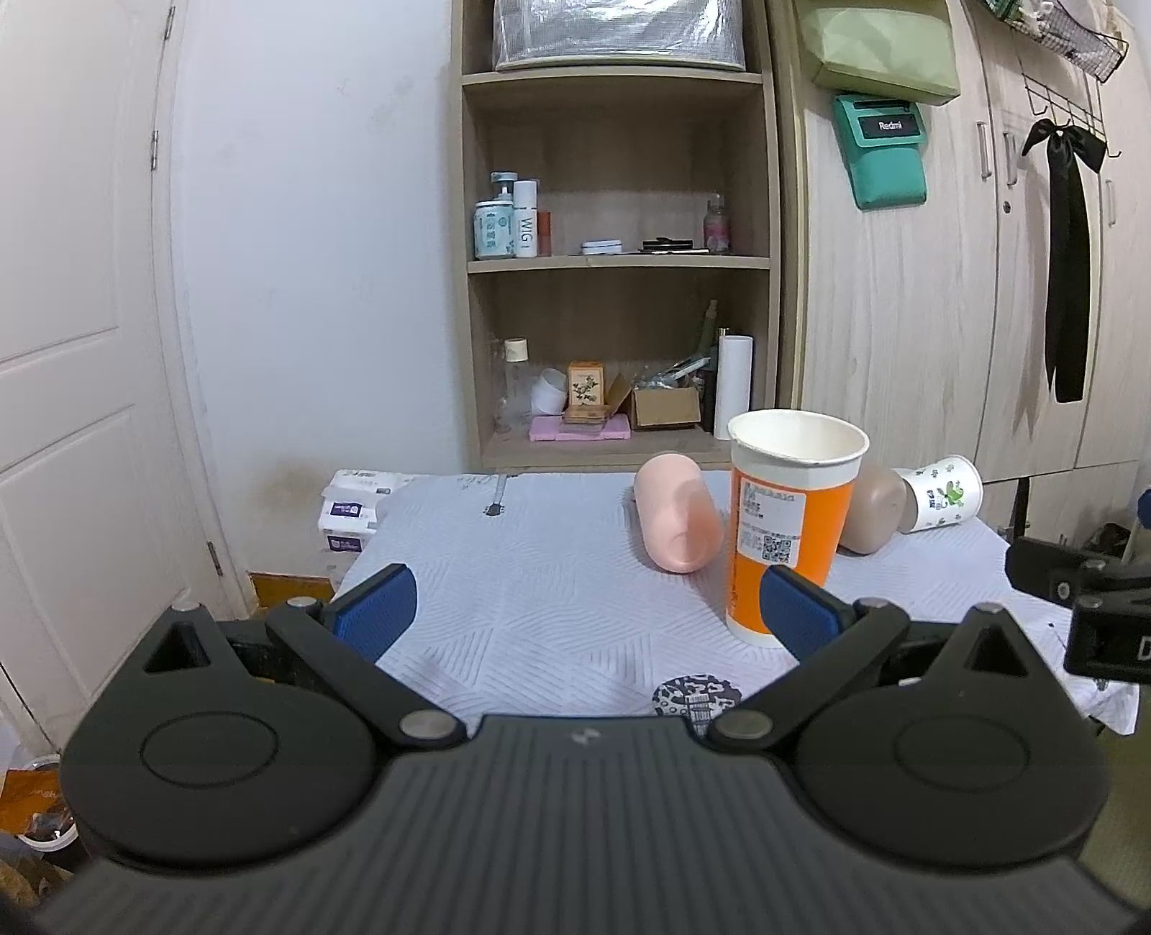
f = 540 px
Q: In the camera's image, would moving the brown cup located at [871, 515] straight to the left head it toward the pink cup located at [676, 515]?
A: yes
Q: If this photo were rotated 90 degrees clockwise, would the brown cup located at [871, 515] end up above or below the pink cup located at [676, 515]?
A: below
